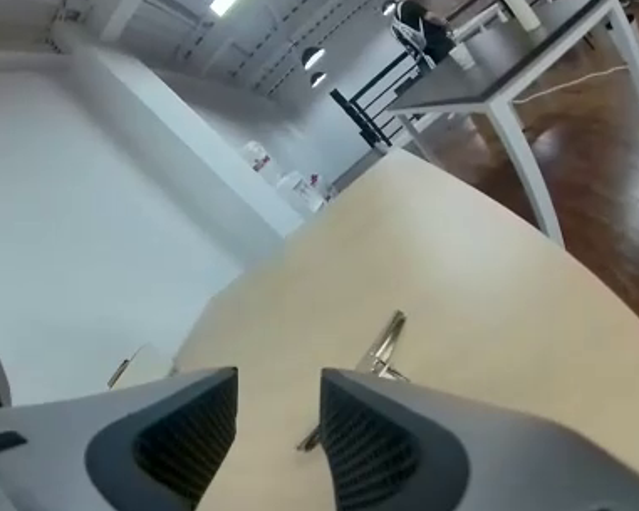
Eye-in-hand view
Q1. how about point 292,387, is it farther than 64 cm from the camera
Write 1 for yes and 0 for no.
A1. 0

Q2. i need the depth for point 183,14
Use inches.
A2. 68 in.

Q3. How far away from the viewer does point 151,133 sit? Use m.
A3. 1.15 m.

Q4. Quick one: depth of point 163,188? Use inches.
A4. 47 in.

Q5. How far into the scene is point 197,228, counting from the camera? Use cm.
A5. 127 cm.

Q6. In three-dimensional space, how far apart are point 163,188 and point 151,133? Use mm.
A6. 340 mm.

